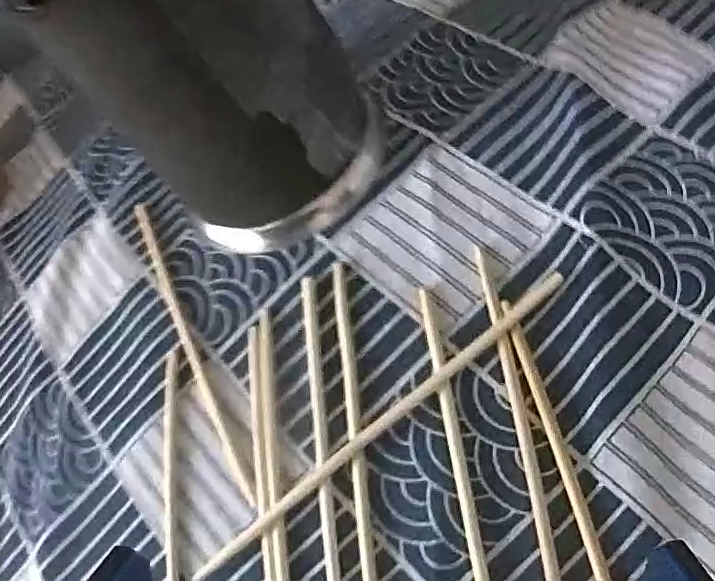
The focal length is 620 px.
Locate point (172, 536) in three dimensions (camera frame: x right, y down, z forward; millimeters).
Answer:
(-83, 106, 247)

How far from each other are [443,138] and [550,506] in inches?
7.16

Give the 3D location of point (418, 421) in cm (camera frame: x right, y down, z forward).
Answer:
(2.4, 5.1, 23.8)

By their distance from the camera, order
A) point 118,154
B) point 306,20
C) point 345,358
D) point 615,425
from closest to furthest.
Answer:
point 615,425
point 306,20
point 345,358
point 118,154

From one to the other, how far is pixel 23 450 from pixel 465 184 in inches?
10.84

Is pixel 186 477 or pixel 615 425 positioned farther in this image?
pixel 186 477

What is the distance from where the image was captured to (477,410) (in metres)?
0.23

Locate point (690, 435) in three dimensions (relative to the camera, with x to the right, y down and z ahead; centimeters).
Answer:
(12.4, 5.1, 20.0)

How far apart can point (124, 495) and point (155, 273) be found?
0.12 metres

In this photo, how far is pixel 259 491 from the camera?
24.1 cm

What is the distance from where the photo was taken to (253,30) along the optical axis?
0.21 m

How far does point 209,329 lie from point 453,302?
4.66 inches

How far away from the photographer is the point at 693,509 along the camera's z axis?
0.19m

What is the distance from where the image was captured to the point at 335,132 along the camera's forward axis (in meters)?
0.27

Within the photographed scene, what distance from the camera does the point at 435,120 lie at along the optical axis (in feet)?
1.01

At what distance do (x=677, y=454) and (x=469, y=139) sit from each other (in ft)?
0.58

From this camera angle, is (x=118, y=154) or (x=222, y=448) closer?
(x=222, y=448)

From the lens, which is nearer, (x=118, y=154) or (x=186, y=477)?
(x=186, y=477)

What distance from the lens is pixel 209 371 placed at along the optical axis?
28.2cm

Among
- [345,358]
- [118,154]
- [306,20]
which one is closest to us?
[306,20]

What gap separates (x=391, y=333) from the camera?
0.26 m

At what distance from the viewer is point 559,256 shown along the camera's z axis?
0.25 meters

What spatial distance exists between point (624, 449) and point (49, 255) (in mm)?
349
